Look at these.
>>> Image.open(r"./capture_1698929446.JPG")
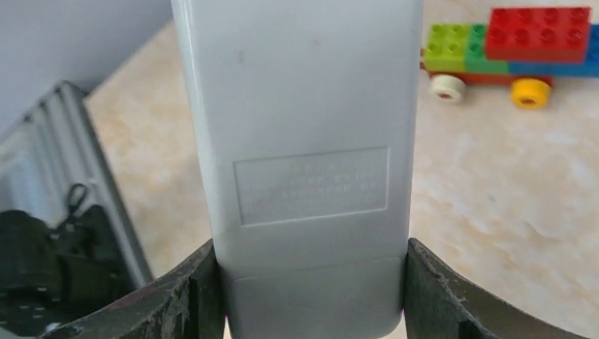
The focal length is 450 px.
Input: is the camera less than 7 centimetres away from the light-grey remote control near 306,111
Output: Nope
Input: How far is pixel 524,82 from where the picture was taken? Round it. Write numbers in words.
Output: Thirty-three centimetres
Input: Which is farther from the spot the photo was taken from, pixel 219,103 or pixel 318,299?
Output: Pixel 318,299
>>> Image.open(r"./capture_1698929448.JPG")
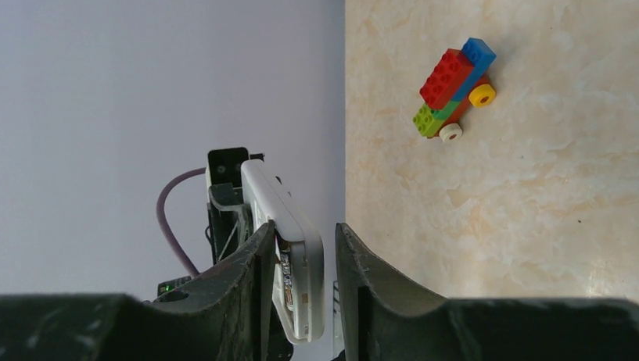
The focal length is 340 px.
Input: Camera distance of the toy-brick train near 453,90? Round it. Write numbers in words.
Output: Thirty-nine centimetres
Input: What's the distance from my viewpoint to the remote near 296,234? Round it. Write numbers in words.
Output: Thirteen centimetres
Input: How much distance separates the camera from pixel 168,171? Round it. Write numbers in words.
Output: Sixty-seven centimetres
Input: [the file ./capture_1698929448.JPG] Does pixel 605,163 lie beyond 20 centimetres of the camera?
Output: Yep
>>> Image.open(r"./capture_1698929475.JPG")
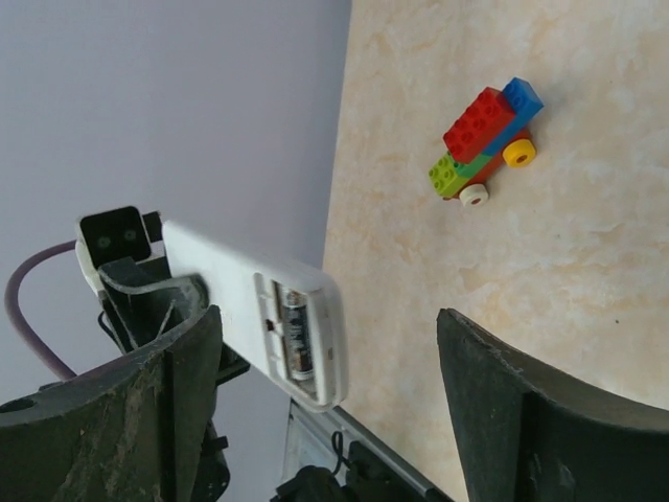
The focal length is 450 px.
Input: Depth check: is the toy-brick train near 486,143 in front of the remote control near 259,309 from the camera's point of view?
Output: Nope
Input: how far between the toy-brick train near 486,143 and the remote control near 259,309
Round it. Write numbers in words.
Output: Thirty-one centimetres
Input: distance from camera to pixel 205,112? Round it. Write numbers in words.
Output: Sixty-nine centimetres
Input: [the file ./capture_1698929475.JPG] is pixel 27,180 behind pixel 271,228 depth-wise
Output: Nope
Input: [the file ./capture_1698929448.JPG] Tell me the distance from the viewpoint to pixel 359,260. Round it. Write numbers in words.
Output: Ten centimetres
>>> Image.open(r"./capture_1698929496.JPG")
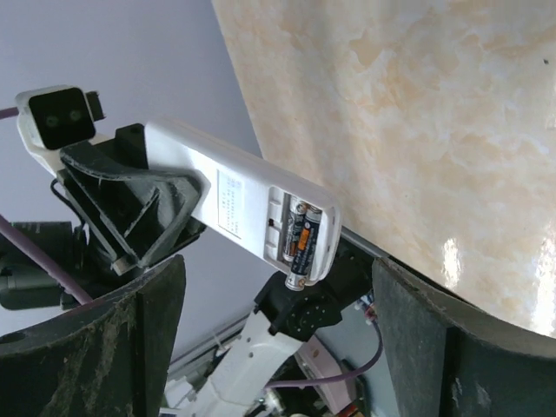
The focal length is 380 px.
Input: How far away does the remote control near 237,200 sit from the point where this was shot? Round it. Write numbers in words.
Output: Twenty centimetres
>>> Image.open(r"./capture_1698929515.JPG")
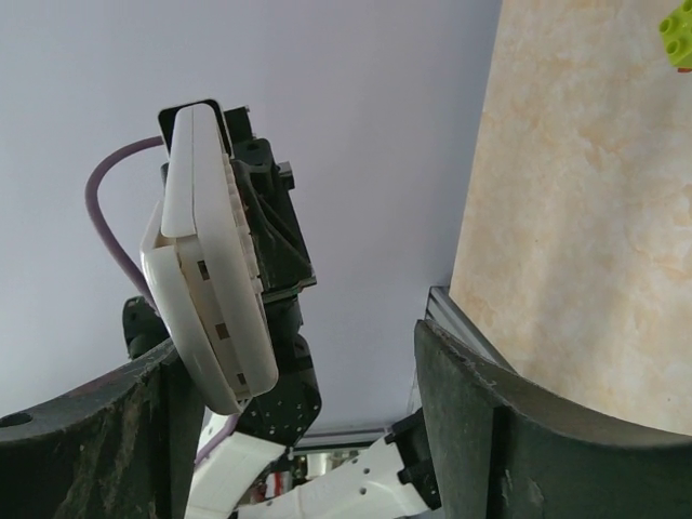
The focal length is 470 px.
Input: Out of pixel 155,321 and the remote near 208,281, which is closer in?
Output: The remote near 208,281
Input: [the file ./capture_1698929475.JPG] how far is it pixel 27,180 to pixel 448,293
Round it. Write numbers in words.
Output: Fifty-five centimetres
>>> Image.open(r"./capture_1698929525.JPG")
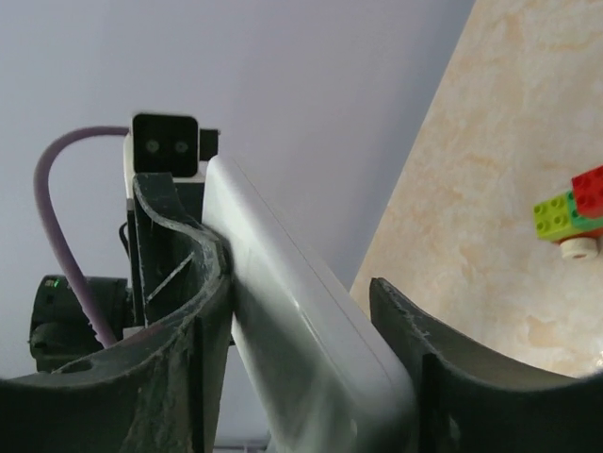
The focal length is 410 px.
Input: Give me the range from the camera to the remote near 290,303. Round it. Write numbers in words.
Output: Ten centimetres
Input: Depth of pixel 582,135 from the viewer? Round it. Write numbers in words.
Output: Thirty-nine centimetres
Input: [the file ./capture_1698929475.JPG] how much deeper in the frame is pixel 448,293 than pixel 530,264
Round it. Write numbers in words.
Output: Nine centimetres
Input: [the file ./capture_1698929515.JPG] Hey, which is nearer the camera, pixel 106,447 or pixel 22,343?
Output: Pixel 106,447
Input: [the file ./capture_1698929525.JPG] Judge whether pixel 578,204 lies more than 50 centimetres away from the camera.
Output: Nope
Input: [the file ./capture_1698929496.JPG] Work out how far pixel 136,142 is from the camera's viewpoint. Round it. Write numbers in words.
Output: Twenty-eight centimetres
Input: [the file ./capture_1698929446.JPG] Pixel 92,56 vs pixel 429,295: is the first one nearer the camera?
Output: Nope
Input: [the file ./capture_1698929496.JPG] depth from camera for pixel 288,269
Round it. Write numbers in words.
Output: Twenty centimetres
